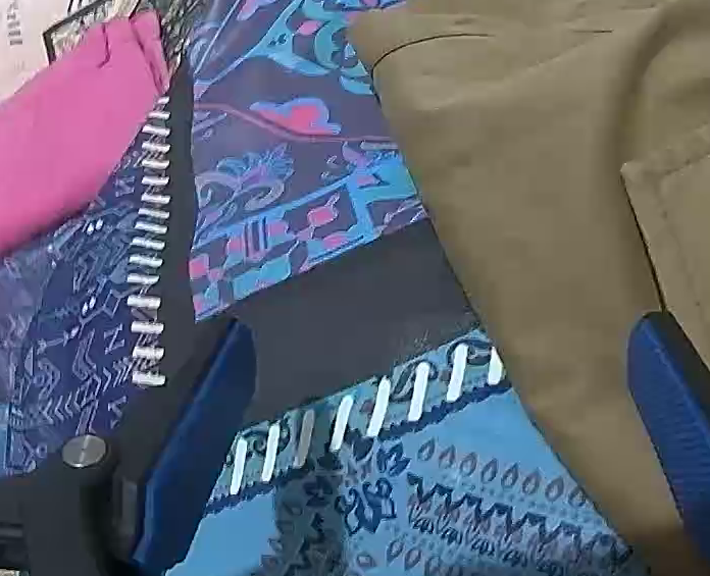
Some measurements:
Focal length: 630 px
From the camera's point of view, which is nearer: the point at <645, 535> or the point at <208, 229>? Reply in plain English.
the point at <645, 535>
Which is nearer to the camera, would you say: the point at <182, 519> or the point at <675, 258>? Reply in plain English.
Pretty sure it's the point at <182, 519>.
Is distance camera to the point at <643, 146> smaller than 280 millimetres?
Yep
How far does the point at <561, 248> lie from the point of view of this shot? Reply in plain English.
Looks like 141 millimetres.
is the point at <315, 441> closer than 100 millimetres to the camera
Nope
